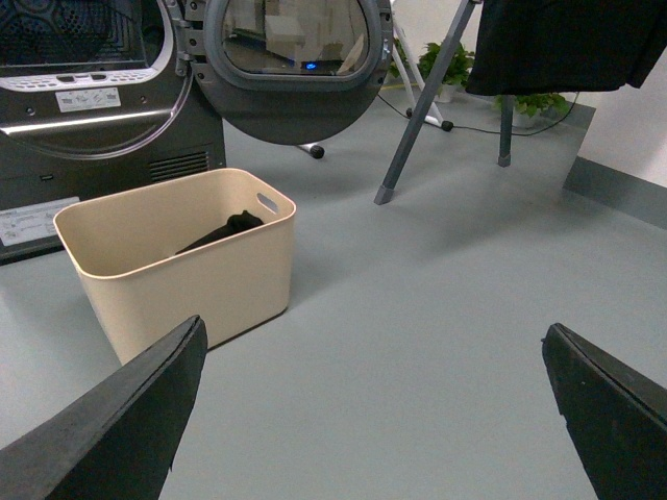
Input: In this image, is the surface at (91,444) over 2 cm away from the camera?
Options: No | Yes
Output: Yes
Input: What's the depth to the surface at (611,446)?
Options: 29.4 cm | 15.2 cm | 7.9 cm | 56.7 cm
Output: 7.9 cm
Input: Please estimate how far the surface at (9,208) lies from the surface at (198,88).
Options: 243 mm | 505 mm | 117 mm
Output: 505 mm
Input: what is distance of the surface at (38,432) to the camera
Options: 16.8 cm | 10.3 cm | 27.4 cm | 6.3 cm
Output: 6.3 cm
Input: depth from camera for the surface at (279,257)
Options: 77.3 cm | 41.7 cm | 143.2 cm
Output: 77.3 cm
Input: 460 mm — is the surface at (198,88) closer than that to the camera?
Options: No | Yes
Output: No
